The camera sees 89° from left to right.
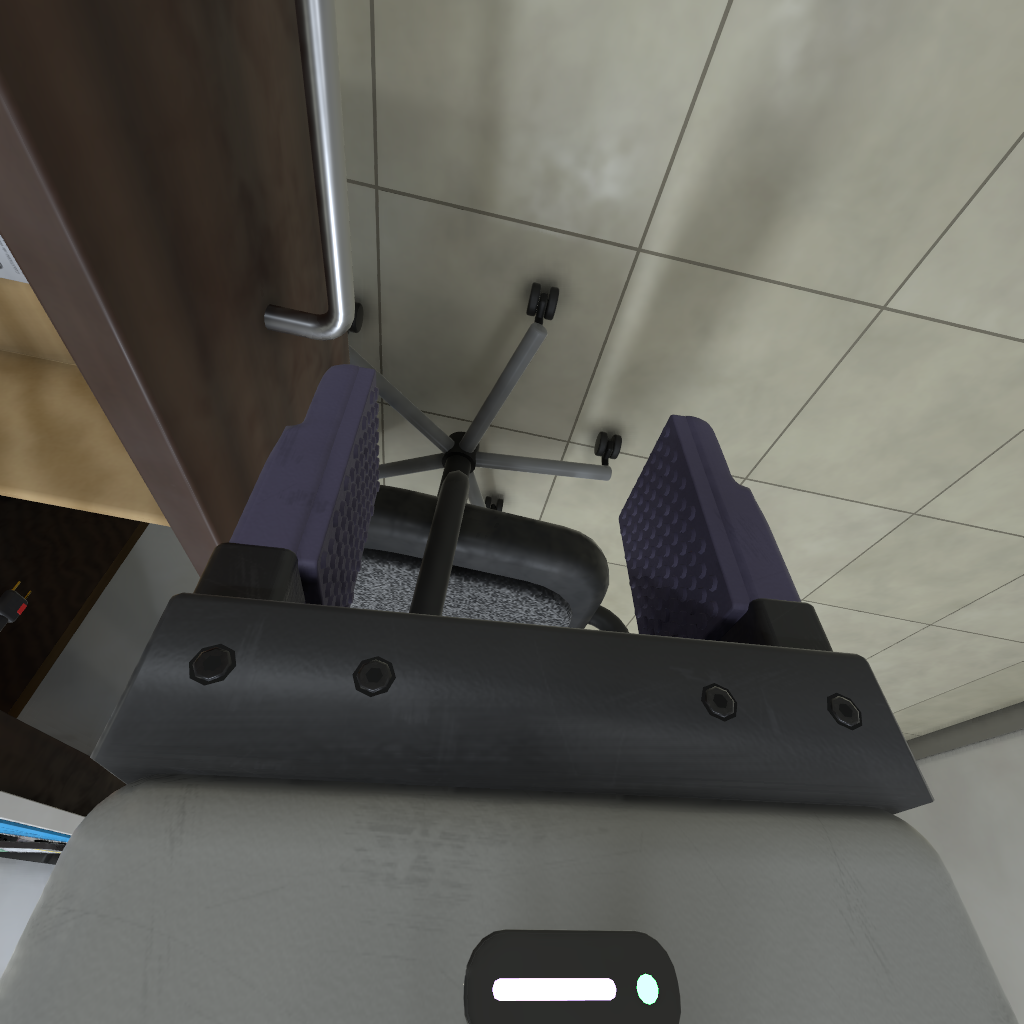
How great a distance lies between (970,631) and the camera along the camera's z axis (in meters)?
1.500

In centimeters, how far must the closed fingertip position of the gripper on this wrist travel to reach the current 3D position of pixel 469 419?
96.6

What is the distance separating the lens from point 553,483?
1202 millimetres

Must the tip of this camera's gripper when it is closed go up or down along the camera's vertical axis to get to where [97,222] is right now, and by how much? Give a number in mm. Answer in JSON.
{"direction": "up", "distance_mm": 51}

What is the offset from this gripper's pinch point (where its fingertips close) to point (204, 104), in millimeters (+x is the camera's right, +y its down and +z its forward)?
(-87, -99, 16)

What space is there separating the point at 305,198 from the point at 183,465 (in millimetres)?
130

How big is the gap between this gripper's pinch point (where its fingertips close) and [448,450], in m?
0.850

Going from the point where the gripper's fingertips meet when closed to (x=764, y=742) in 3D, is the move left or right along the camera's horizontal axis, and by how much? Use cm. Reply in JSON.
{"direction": "right", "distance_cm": 3.1}

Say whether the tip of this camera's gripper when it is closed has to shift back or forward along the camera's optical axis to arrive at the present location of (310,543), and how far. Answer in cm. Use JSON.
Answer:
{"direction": "back", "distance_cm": 5.1}

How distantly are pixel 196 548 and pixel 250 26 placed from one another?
0.583 ft

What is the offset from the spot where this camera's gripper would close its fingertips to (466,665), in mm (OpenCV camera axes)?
(-6, 34, -67)

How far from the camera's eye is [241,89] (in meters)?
0.162

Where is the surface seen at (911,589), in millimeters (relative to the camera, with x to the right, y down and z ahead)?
(1048, 203, 1371)

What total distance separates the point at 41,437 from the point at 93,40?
0.271 meters

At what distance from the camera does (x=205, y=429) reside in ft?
0.590

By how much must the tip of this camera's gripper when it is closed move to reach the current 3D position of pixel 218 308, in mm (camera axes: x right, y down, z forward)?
(-98, -53, 43)

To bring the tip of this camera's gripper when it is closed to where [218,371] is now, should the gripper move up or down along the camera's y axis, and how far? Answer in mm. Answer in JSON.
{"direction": "up", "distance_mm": 34}

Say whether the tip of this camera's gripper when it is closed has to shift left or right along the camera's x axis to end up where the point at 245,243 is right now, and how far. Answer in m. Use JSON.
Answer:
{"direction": "left", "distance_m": 0.093}

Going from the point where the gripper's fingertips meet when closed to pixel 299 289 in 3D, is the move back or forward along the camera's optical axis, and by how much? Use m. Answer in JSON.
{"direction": "forward", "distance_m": 0.104}

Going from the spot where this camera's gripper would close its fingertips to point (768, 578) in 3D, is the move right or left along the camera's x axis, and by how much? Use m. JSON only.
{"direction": "right", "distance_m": 0.044}
